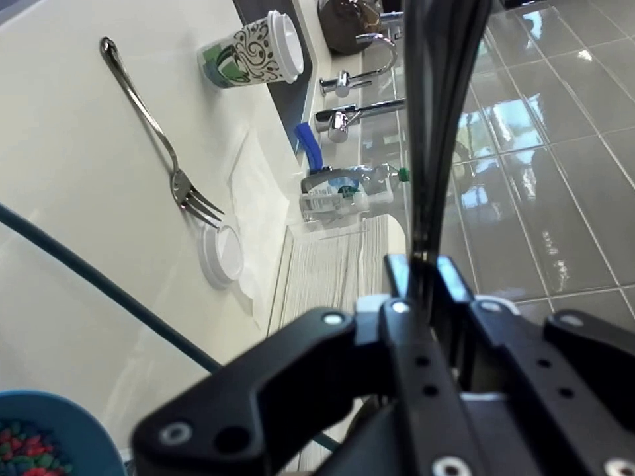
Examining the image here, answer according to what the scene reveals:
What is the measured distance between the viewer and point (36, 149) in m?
0.359

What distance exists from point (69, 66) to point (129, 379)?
0.266 meters

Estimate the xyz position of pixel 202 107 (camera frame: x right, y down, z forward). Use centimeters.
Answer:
(-14.8, -16.9, 63.0)

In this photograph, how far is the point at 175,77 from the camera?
1.885ft

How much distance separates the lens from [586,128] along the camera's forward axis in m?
1.090

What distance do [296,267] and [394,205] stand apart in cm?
27.1

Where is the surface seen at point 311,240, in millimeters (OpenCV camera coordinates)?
(-11, 4, 855)

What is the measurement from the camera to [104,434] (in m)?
0.282

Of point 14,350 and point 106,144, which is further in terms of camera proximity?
point 106,144

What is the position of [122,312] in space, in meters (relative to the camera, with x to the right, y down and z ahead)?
(-0.165, 0.063, 0.413)

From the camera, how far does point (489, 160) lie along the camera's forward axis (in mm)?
1100

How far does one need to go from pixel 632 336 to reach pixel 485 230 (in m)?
0.868

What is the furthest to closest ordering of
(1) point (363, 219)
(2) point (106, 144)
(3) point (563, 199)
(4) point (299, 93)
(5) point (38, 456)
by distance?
(4) point (299, 93), (3) point (563, 199), (1) point (363, 219), (2) point (106, 144), (5) point (38, 456)

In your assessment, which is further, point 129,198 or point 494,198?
point 494,198

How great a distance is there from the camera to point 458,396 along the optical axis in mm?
86

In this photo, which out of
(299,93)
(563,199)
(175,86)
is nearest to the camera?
(175,86)

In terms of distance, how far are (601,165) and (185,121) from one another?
845 millimetres

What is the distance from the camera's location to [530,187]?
99.8 cm

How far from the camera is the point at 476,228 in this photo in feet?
3.114

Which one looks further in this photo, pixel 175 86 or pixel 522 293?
pixel 522 293

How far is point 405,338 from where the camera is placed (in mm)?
104

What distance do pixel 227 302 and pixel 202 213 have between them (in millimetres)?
118

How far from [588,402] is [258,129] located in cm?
77.8
